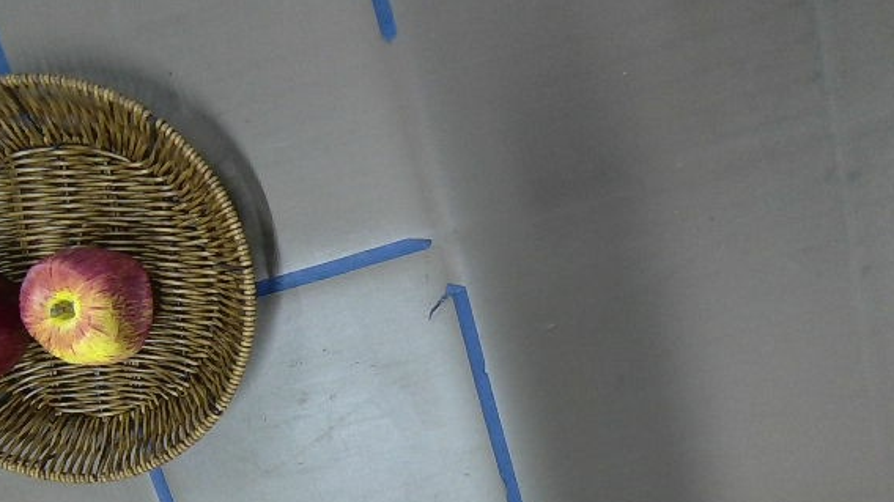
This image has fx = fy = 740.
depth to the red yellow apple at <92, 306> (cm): 42
